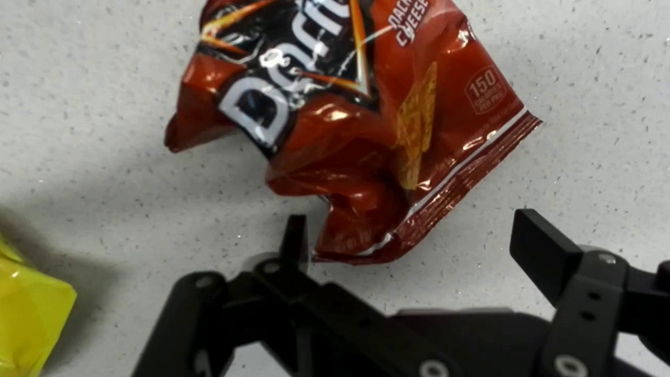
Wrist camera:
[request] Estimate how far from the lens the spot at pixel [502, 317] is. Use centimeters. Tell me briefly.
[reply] Looks like 9.6 centimeters.
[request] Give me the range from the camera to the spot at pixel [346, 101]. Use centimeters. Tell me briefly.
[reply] It's 11.8 centimeters away.
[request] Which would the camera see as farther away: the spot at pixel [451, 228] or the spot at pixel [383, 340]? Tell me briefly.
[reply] My answer is the spot at pixel [451, 228].
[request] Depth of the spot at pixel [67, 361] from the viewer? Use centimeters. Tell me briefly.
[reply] Roughly 23.2 centimeters.
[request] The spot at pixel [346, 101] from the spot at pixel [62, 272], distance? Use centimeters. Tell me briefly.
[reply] They're about 19.4 centimeters apart.
